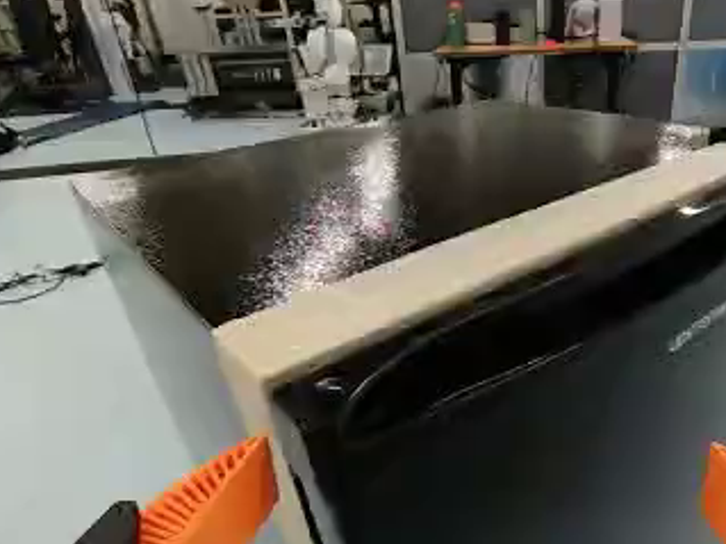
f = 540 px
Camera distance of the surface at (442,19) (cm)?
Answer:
329.8
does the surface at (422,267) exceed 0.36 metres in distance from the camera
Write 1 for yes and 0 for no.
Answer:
0
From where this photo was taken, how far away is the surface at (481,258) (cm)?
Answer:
26.1
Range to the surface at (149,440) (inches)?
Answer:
59.6
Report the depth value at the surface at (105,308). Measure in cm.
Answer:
232.7
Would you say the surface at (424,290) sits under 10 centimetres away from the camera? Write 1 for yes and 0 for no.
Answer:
0
